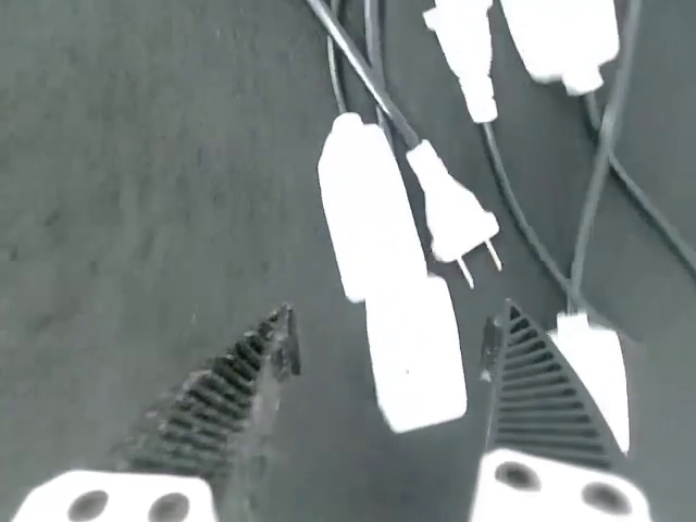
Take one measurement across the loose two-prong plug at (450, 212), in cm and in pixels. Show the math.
Physical size ≈ 2.1 cm
Edges: (429, 232), (472, 193)
Apparent size = sqrt((472 - 429)^2 + (232 - 193)^2) = 58 px
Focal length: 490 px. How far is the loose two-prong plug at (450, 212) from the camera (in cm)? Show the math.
Depth = focal length * physical size / apparent size = 490 * 2.1 / 58 = 17.7 cm
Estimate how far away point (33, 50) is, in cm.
15.2
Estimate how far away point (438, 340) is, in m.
0.19
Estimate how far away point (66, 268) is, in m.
0.17
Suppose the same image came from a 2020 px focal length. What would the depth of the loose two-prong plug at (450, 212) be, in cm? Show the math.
Depth = focal length * physical size / apparent size = 2020 * 2.1 / 58 = 73.1 cm
